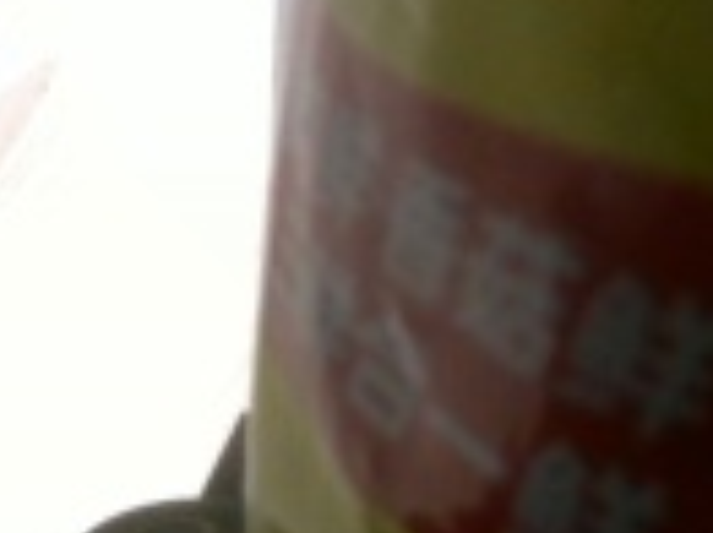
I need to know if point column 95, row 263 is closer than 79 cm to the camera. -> Yes
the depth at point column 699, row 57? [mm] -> 47 mm
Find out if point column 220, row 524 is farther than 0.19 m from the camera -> No
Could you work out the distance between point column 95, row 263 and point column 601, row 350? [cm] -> 31.8 cm
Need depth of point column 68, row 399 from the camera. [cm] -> 38.8 cm
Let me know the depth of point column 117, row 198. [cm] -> 34.7 cm
